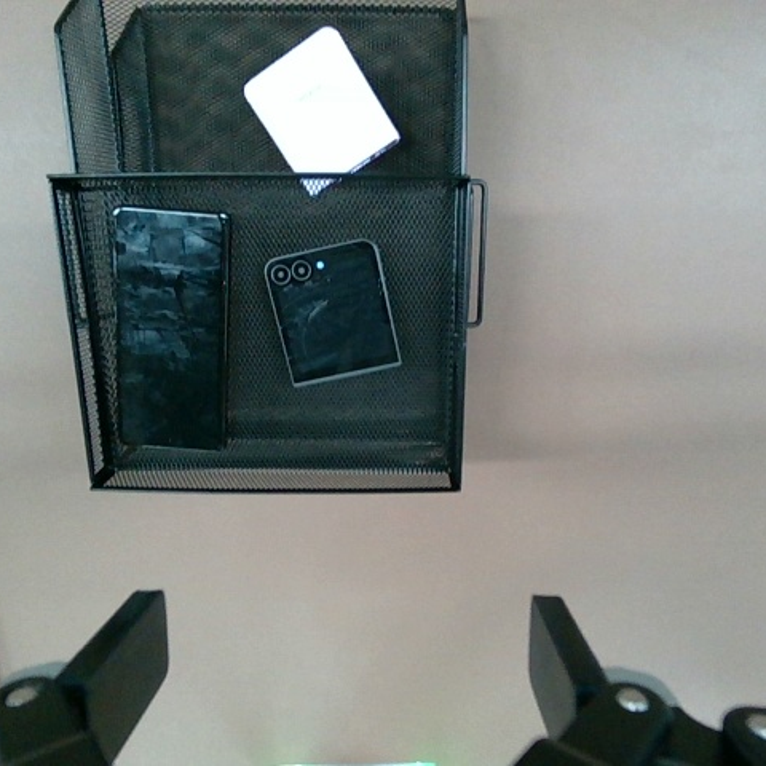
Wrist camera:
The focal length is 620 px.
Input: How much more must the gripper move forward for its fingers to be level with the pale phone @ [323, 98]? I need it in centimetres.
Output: 34.8 centimetres
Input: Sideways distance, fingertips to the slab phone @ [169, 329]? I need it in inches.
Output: left: 5.2 inches
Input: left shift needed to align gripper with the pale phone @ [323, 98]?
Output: yes
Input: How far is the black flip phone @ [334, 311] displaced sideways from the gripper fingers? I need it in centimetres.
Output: left: 2.5 centimetres
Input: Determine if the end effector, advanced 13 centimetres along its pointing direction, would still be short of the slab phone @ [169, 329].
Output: yes
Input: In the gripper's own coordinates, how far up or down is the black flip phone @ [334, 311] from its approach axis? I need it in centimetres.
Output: up: 7.9 centimetres
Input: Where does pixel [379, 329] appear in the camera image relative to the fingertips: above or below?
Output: above
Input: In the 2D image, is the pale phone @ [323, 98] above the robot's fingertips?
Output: yes
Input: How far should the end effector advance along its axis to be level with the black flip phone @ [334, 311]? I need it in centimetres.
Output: 23.6 centimetres
